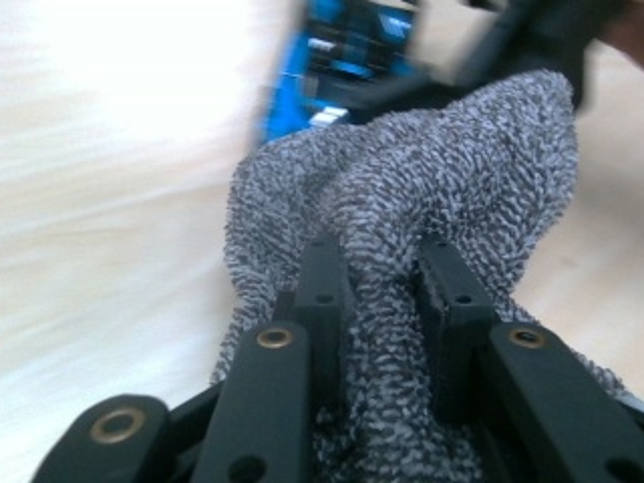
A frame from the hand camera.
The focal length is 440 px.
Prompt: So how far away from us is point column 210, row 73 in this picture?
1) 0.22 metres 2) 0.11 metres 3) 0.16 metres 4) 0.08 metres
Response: 1

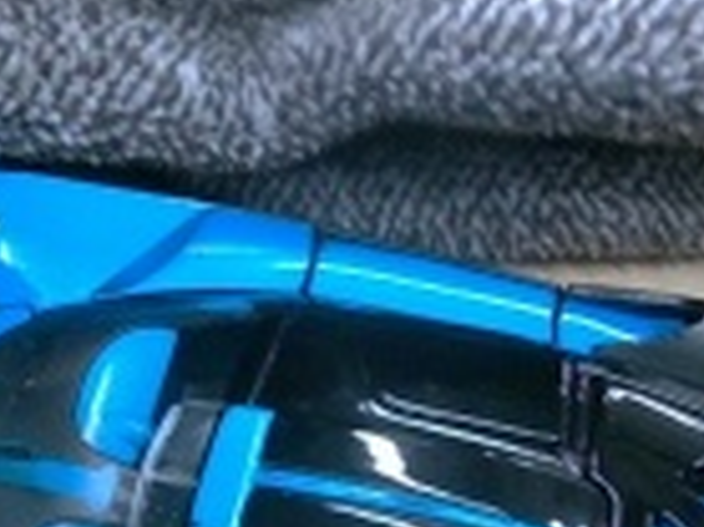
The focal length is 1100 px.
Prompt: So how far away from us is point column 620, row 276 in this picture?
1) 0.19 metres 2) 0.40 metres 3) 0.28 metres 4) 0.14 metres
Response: 4

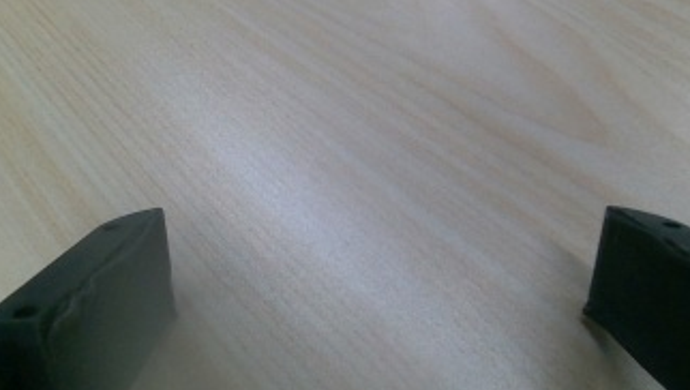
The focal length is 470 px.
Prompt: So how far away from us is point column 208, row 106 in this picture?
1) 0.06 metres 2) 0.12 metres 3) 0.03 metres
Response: 2

